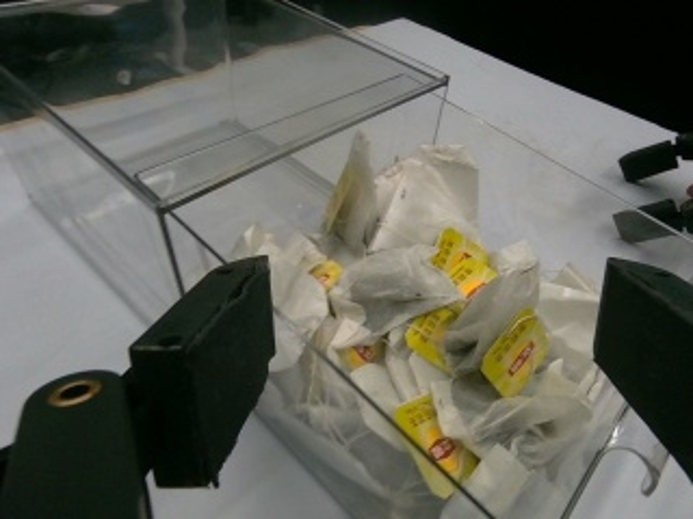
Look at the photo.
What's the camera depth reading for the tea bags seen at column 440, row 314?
Estimated at 199 mm.

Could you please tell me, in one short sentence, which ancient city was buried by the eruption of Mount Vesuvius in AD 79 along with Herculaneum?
The city was Pompeii.

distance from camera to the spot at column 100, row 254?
That's 244 mm.

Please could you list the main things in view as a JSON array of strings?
["tea bags with yellow tags", "clear plastic box", "black gripper fingers", "white table surface"]

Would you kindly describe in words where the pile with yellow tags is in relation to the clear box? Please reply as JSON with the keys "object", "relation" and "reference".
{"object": "pile with yellow tags", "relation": "in", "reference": "clear box"}

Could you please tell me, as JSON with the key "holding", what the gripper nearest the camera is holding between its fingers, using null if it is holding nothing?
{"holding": null}

